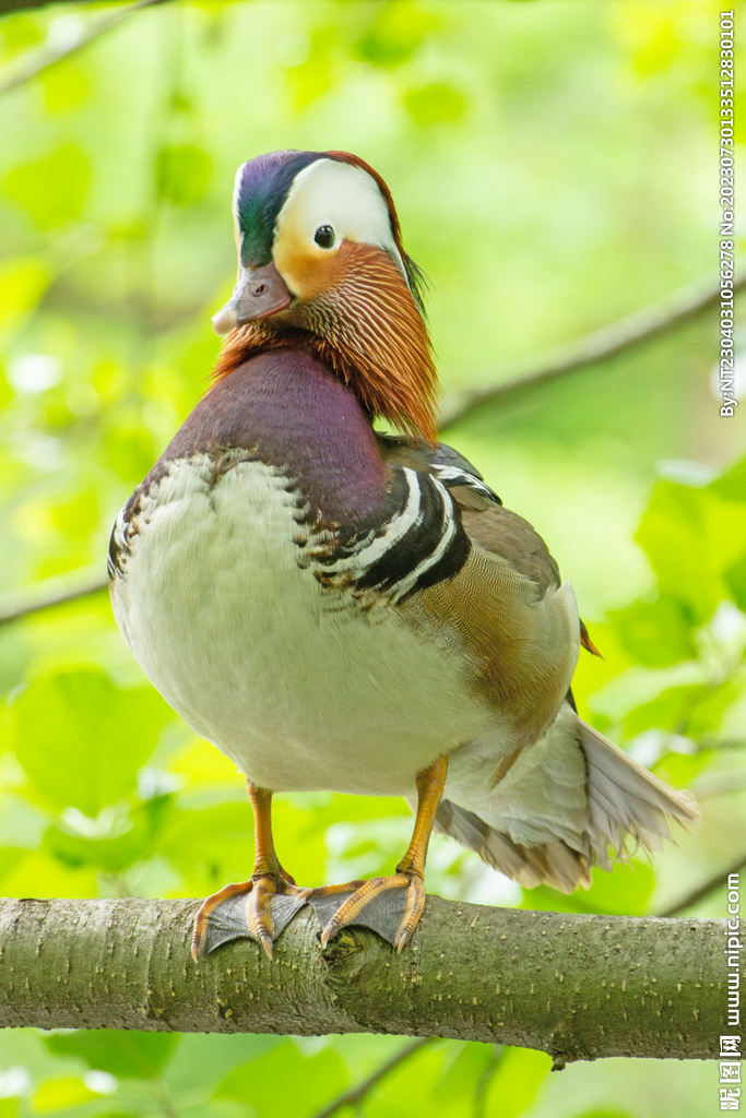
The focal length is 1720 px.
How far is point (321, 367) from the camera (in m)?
0.661
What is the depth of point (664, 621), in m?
0.713
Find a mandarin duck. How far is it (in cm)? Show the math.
Location: (360, 581)
Endpoints: (237, 174), (411, 934)
Size in pixels = √((411 - 237)² + (934 - 174)²) = 780 px
True size ≈ 29.0 cm
Depth = focal length · true size / size in pixels = 1720 · 29.0 / 780 = 63.9 cm
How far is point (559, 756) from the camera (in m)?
0.779
